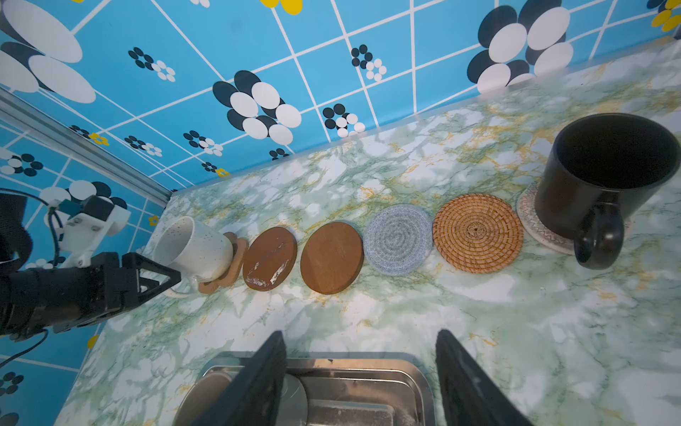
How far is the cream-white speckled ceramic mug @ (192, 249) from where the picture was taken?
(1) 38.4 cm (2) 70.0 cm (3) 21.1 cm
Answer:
(1)
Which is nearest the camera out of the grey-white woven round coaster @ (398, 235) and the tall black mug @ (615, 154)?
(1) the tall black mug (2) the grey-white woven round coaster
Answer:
(1)
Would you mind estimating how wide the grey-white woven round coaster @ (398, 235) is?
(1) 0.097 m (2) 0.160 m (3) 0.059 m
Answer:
(1)
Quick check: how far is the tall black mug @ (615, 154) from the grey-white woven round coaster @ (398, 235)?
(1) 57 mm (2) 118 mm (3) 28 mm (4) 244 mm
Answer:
(4)
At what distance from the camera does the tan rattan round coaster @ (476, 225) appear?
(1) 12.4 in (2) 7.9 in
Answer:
(1)
